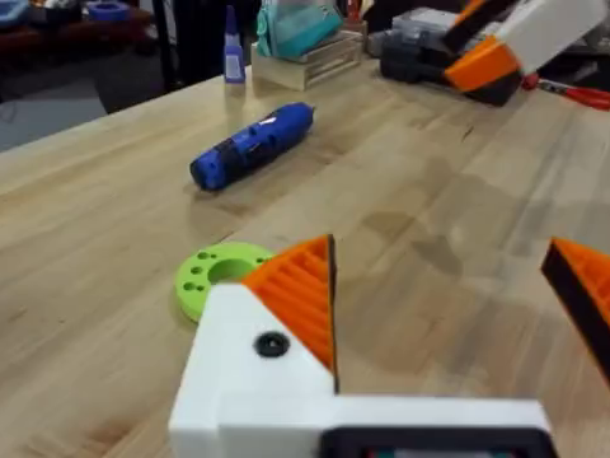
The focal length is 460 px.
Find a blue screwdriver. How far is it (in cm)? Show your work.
Pixel: (272, 135)
Edges: (244, 128), (264, 163)
Size in pixels = √((264 - 244)² + (163 - 128)²) = 40 px
True size ≈ 4.6 cm
Distance = focal length · true size / size in pixels = 460 · 4.6 / 40 = 52.9 cm
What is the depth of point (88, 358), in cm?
33.7
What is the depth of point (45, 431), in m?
0.29
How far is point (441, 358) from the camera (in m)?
0.36
